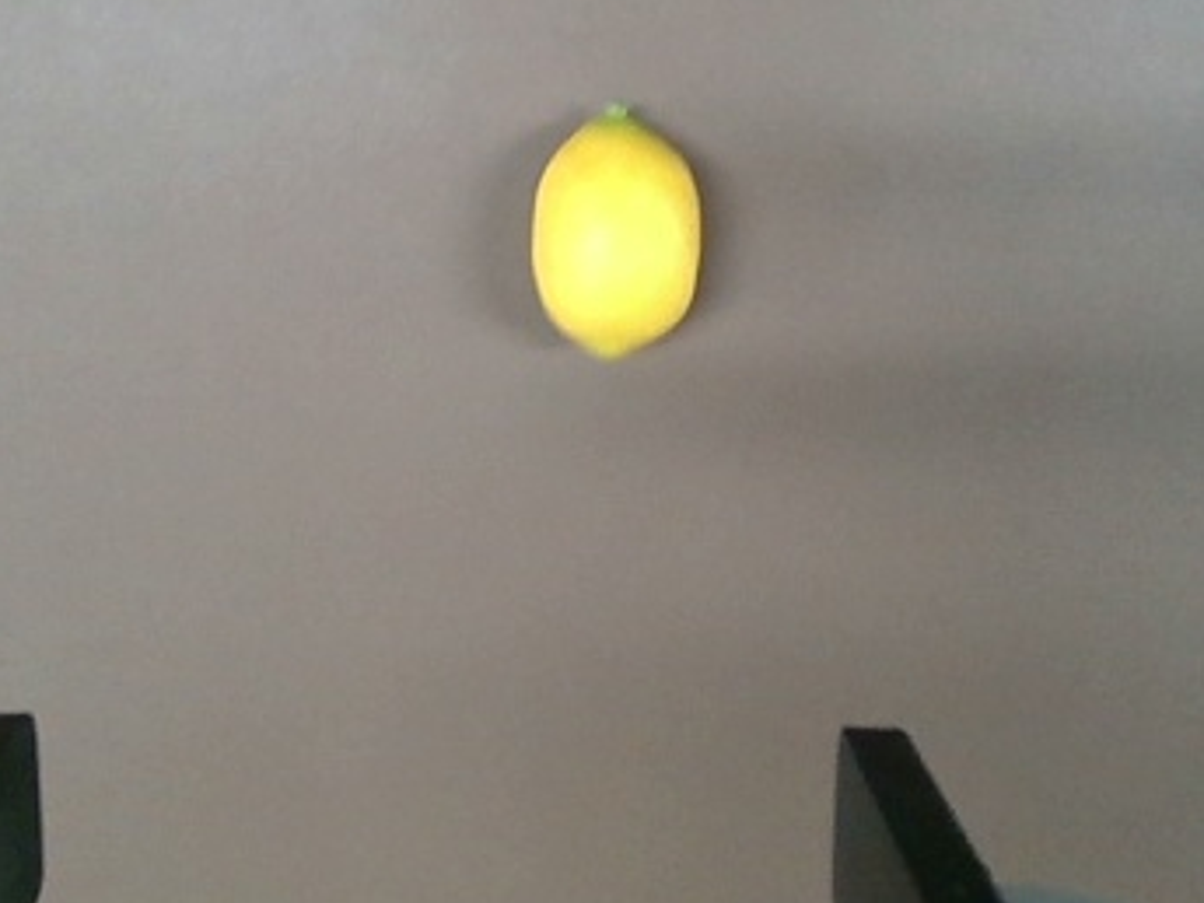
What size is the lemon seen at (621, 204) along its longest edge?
3.7 in, roughly.
